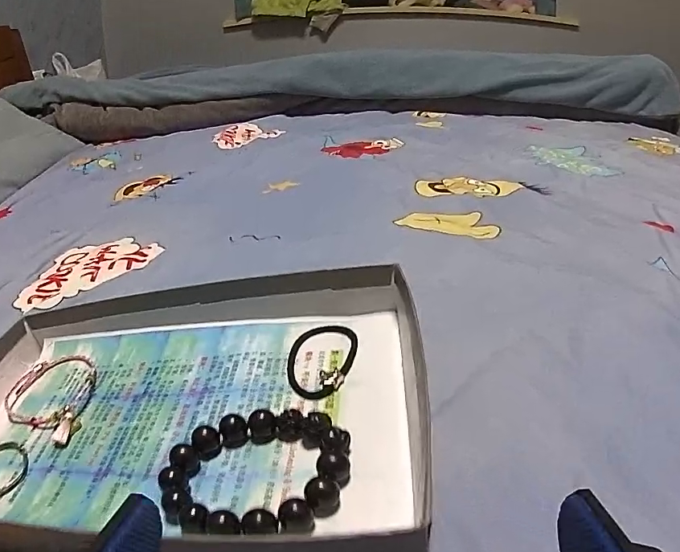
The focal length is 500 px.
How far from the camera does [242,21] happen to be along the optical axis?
6.840 feet

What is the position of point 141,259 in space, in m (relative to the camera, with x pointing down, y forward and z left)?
(-0.022, 0.472, 0.200)

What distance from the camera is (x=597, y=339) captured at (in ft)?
0.904

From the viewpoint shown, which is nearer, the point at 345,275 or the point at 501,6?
the point at 345,275

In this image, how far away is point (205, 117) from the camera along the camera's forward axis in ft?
3.766

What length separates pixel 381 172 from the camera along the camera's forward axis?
654 mm

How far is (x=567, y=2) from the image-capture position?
6.116 ft

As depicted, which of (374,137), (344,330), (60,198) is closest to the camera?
(344,330)

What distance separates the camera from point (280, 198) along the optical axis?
23.42 inches

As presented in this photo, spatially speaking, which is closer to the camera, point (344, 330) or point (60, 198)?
point (344, 330)

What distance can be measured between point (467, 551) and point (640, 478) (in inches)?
3.60

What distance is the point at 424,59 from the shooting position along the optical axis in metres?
1.131

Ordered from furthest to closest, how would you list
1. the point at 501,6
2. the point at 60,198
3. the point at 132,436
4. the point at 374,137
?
the point at 501,6
the point at 374,137
the point at 60,198
the point at 132,436

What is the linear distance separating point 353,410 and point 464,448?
0.060 m

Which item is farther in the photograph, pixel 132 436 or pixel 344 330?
pixel 344 330

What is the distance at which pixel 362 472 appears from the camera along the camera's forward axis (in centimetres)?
20.2

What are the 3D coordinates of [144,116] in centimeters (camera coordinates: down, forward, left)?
(-42.6, 116.0, 49.6)

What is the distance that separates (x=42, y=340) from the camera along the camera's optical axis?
0.337 m

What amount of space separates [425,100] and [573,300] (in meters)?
0.902

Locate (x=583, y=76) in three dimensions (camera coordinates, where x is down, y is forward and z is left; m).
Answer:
(-0.505, 1.024, -0.571)

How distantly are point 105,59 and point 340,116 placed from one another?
1811 millimetres

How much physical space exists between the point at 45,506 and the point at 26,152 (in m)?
1.082

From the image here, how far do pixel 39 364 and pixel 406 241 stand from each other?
318 millimetres
